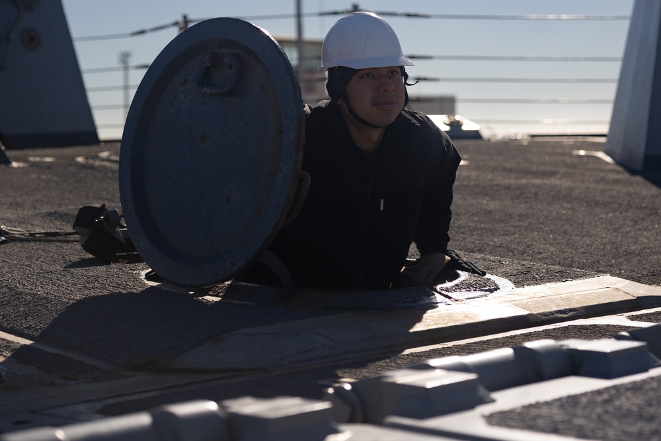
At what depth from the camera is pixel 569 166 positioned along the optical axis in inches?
847

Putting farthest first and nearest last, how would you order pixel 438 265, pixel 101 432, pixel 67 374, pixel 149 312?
pixel 438 265
pixel 149 312
pixel 67 374
pixel 101 432

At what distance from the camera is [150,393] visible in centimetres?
541

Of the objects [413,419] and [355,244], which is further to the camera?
[355,244]

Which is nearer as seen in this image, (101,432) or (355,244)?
(101,432)

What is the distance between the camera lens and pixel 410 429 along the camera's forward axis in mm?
3779

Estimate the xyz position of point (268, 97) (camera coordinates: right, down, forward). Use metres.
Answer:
(-0.25, -0.49, 7.36)

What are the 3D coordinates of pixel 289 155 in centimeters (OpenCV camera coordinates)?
(-16, -25, 695)

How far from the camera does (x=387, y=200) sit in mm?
8115

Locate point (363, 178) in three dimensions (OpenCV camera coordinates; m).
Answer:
(0.14, -0.18, 7.98)

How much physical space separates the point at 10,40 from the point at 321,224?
59.2 ft

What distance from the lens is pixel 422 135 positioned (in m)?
8.50

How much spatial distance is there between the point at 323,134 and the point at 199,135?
23.2 inches

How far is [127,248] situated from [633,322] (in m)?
3.31

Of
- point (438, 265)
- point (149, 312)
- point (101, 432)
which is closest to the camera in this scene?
point (101, 432)

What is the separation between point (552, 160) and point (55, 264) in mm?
13920

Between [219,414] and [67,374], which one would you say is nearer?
[219,414]

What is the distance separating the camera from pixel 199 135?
7795mm

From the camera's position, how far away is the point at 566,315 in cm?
762

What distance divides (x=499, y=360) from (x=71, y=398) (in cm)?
136

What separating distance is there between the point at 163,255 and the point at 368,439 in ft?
14.3

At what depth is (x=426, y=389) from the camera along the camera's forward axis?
13.0 feet

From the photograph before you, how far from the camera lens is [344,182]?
7929mm
